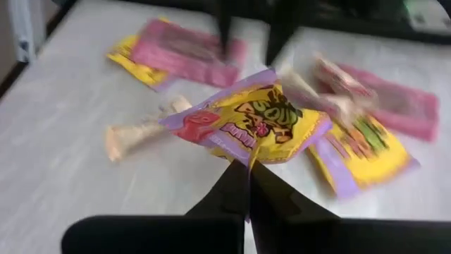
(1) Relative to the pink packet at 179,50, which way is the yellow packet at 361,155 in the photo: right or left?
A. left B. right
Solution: B.
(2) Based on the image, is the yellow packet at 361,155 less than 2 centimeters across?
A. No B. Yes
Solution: A.
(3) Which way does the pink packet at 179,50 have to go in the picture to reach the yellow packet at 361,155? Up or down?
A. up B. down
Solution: B.
